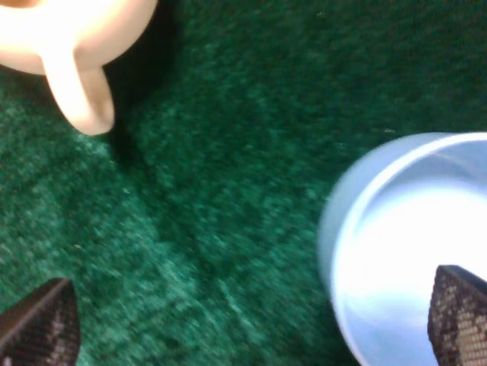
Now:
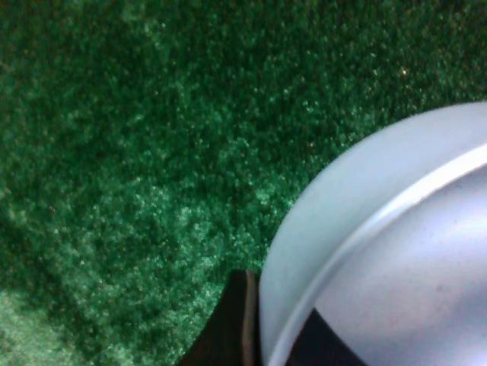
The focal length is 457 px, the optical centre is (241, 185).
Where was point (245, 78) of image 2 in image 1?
[307, 130]
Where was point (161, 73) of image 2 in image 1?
[264, 124]
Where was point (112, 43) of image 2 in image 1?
[240, 107]
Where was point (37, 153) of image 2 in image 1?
[192, 162]
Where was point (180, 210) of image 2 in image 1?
[265, 199]
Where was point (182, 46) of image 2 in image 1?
[276, 111]
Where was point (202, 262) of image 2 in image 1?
[274, 230]
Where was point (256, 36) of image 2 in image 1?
[315, 109]
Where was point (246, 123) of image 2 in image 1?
[306, 153]
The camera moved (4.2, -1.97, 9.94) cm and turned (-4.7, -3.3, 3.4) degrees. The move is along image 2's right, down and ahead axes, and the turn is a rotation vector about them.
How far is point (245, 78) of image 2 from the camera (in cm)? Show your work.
Same point in image 1: (307, 130)
Lens distortion: small
Without the rotation = (307, 130) rotated by (4.7, 3.3, -3.4) degrees = (331, 86)
Disparity in x = 331 - 245 = 86 px
Pixels from centre = 331 - 241 = 90 px
Depth = (focal length * move right - pixels from centre * move ahead) / disparity = (457 * 4.2 - 90 * 9.94) / 86 = (1919.4 - 894.6) / 86 = 1024.8 / 86 = 11.9 cm
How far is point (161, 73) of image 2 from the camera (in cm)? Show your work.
Same point in image 1: (264, 124)
Lens distortion: small
Without the rotation = (264, 124) rotated by (4.7, 3.3, -3.4) degrees = (286, 83)
Disparity in x = 286 - 161 = 125 px
Pixels from centre = 286 - 241 = 45 px
Depth = (focal length * move right - pixels from centre * move ahead) / disparity = (457 * 4.2 - 45 * 9.94) / 125 = (1919.4 - 447.3) / 125 = 1472.1 / 125 = 11.8 cm
